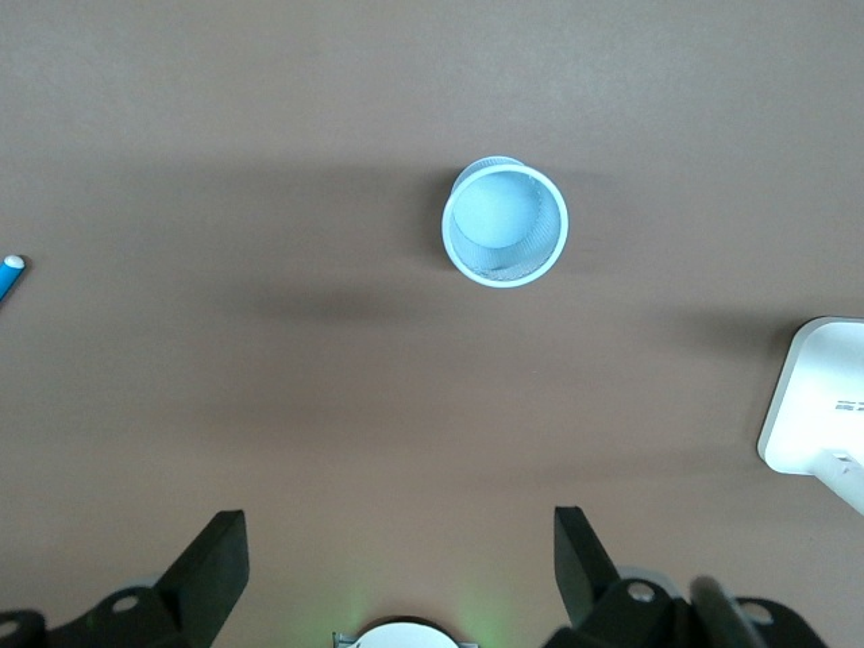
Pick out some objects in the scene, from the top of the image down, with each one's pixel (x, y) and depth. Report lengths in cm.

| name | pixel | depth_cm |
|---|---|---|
| light blue mesh cup | [505, 223] | 46.6 |
| blue pen | [12, 266] | 48.6 |
| white plastic device | [814, 423] | 51.2 |

